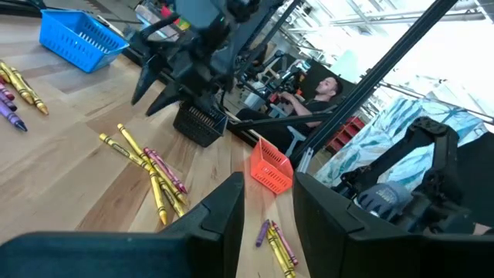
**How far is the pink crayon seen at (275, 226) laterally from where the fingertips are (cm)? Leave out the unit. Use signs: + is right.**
+3.9

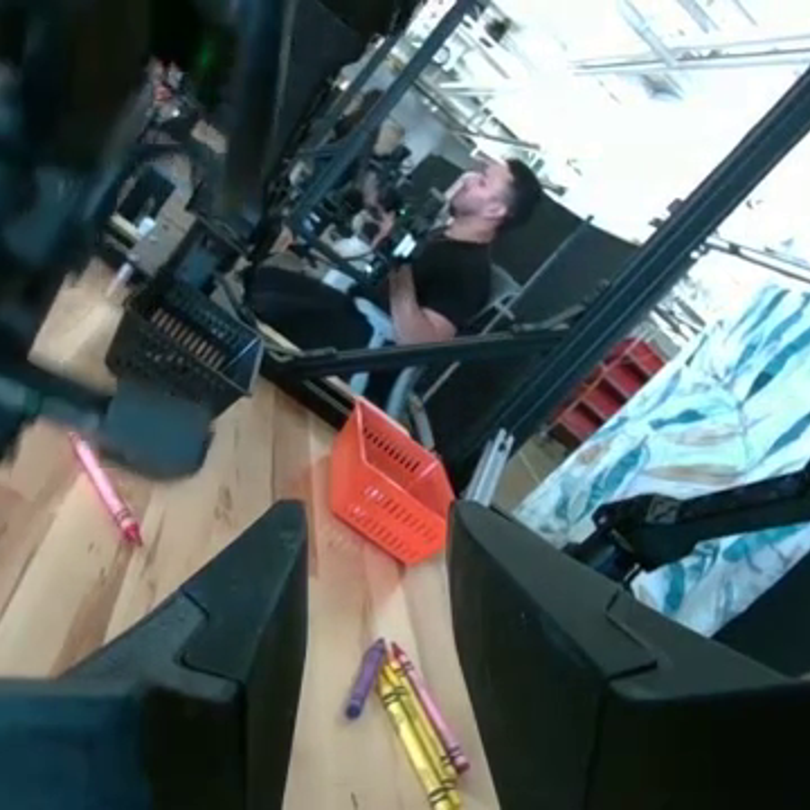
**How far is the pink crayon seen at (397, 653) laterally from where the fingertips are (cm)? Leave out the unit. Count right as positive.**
+4.0

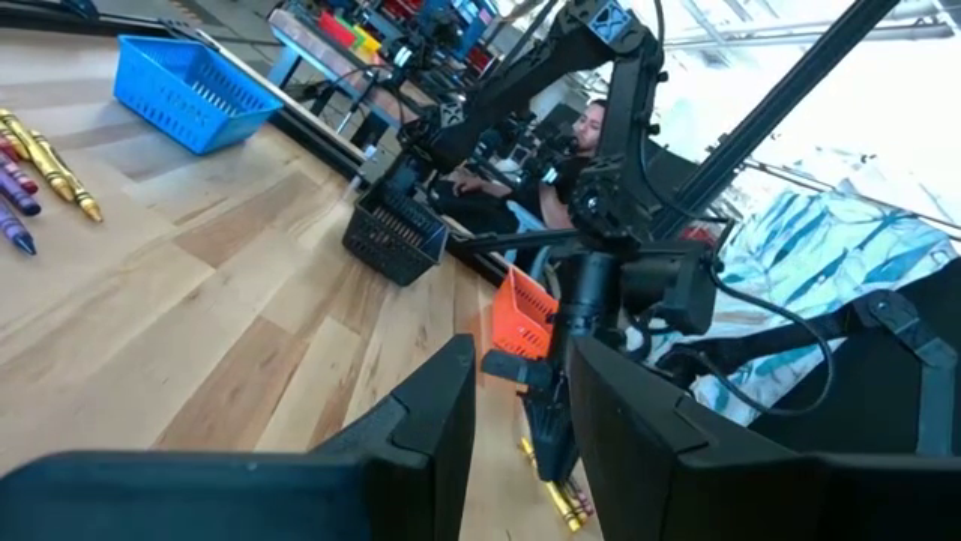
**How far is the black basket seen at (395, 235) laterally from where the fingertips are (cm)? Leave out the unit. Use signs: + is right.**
-10.8

